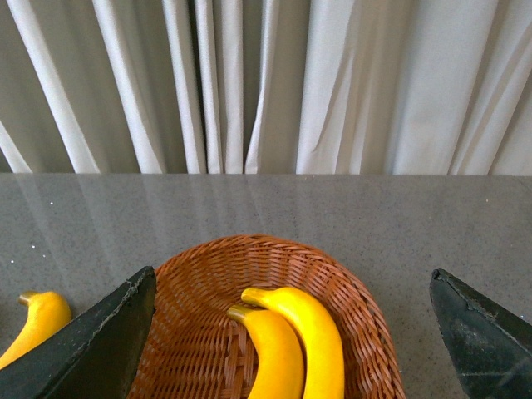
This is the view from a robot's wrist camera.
<question>how far sideways is the wicker basket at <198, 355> from the tool tip
No need to be exact. Use a full sentence.</question>
<answer>With respect to the gripper tips, the lateral displacement of the wicker basket is 7 centimeters to the left.</answer>
<question>I want to know the distance between the gripper fingertips and the yellow banana at <279, 377>. No need to be exact. Use a full sentence.</question>
<answer>Distance from the claw tips to the yellow banana at <279, 377> is estimated at 19 centimeters.</answer>
<question>how much further does the gripper need to advance to be level with the wicker basket
No need to be exact. Use a full sentence.</question>
<answer>In the gripper's forward direction, the gap from the tips to the wicker basket measures 13 centimeters.</answer>
<question>Measure how far the wicker basket sits above or below the gripper's centerline in the wrist view. No need to be exact. Use a full sentence.</question>
<answer>Measured in the wrist cam image, the wicker basket's vertical distance from the end effector's aim line is 22 centimeters down.</answer>
